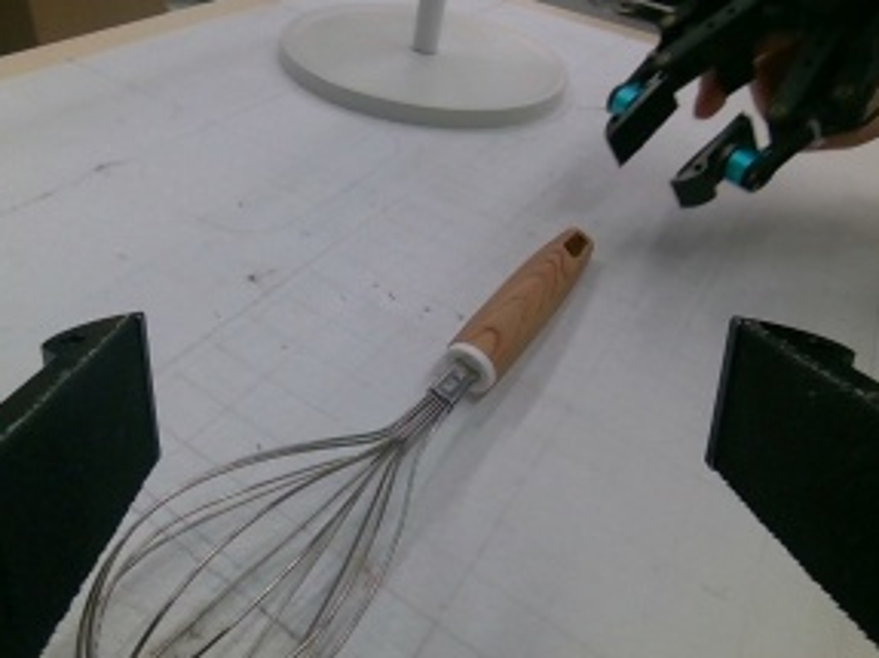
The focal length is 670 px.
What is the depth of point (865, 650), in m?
0.19
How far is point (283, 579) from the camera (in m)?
0.18
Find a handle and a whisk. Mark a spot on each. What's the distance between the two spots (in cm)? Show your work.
Handle: at (491, 341), depth ≈ 23.6 cm
Whisk: at (240, 579), depth ≈ 18.2 cm
Offset across the image ≈ 10.1 cm
Depth offset = 23.6 - 18.2 = 5.4 cm
Distance = sqrt(offset across the image^2 + depth offset^2) = sqrt(10.1^2 + 5.4^2) = 11.5 cm
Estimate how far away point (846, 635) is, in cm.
18.9
